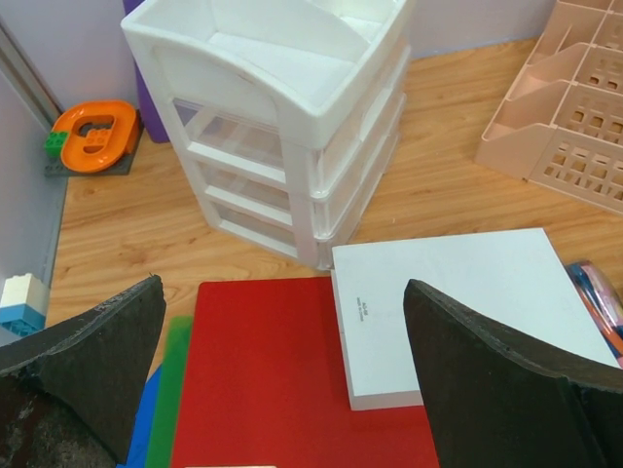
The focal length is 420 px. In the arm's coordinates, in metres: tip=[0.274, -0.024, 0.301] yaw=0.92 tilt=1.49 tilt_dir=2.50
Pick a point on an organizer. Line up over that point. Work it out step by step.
Organizer: pixel (280, 99)
Going straight down, the gripper lands at: (319, 428)
Gap right in the picture ≈ -0.009 m
Gap up in the picture ≈ 0.173 m
Picture right, in the arm's axes = (cos(yaw), sin(yaw)) = (cos(0.92), sin(0.92)) = (0.606, 0.796)
Picture up, in the arm's axes = (-sin(yaw), cos(yaw)) = (-0.796, 0.606)
Move = gap right · picture right + gap up · picture up = -0.009 · (0.606, 0.796) + 0.173 · (-0.796, 0.606) = (-0.143, 0.098) m
New position = tip + move = (0.274, -0.024) + (-0.143, 0.098) = (0.131, 0.074) m
Distance to move = √((-0.143)² + 0.098²) = 0.173 m
Already lined up (within 0.02 m)? 0.173 ≥ 0.02, so no
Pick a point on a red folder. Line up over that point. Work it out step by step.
Red folder: pixel (266, 414)
Going straight down, the gripper lands at: (319, 428)
Gap right in the picture ≈ -0.047 m
Gap up in the picture ≈ 0.013 m
Picture right, in the arm's axes = (cos(yaw), sin(yaw)) = (cos(0.92), sin(0.92)) = (0.606, 0.796)
Picture up, in the arm's axes = (-sin(yaw), cos(yaw)) = (-0.796, 0.606)
Move = gap right · picture right + gap up · picture up = -0.047 · (0.606, 0.796) + 0.013 · (-0.796, 0.606) = (-0.039, -0.030) m
New position = tip + move = (0.274, -0.024) + (-0.039, -0.030) = (0.235, -0.054) m
Distance to move = √((-0.039)² + (-0.030)²) = 0.049 m
Already lined up (within 0.02 m)? 0.049 ≥ 0.02, so no
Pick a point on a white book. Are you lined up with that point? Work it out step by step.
White book: pixel (498, 270)
Going straight down, the gripper lands at: (319, 428)
Gap right in the picture ≈ 0.180 m
Gap up in the picture ≈ 0.135 m
Picture right, in the arm's axes = (cos(yaw), sin(yaw)) = (cos(0.92), sin(0.92)) = (0.606, 0.796)
Picture up, in the arm's axes = (-sin(yaw), cos(yaw)) = (-0.796, 0.606)
Move = gap right · picture right + gap up · picture up = 0.180 · (0.606, 0.796) + 0.135 · (-0.796, 0.606) = (0.002, 0.225) m
New position = tip + move = (0.274, -0.024) + (0.002, 0.225) = (0.276, 0.201) m
Distance to move = √(0.002² + 0.225²) = 0.225 m
Lined up (within 0.02 m)? 0.225 ≥ 0.02, so no
